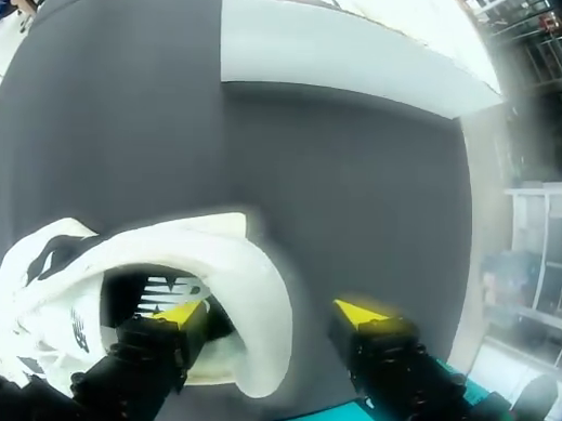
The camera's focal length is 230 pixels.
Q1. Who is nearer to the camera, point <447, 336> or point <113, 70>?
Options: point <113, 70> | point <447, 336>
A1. point <113, 70>

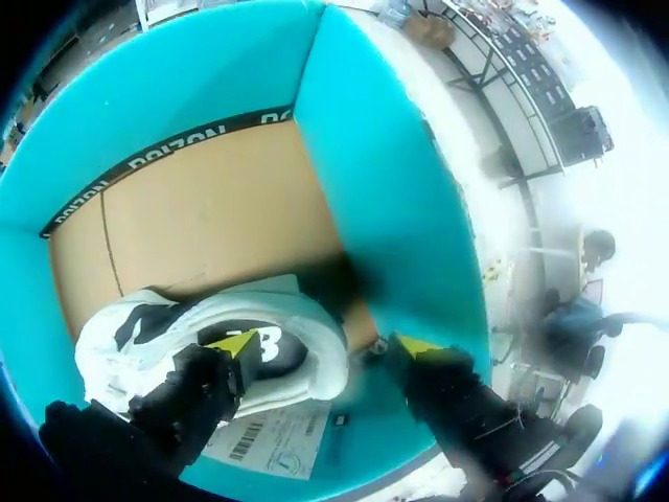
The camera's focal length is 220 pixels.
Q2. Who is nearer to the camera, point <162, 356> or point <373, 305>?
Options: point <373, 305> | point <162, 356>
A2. point <162, 356>

